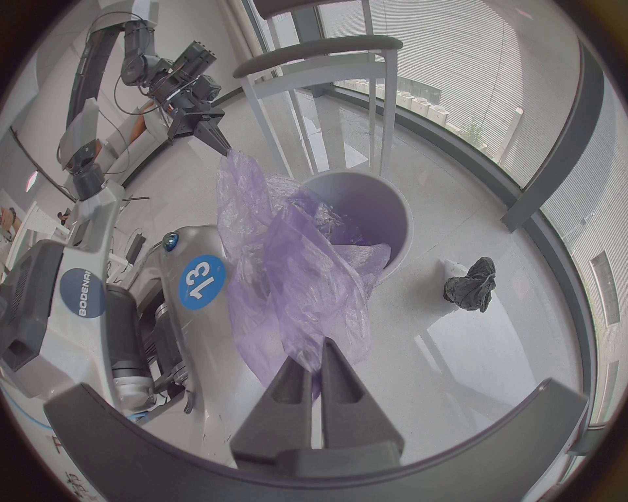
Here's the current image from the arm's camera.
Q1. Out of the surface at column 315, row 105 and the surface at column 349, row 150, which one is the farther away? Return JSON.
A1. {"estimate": "surface at column 315, row 105"}

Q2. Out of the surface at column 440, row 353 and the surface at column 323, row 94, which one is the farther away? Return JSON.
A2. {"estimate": "surface at column 323, row 94"}

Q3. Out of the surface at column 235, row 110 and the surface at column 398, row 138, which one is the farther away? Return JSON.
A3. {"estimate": "surface at column 235, row 110"}

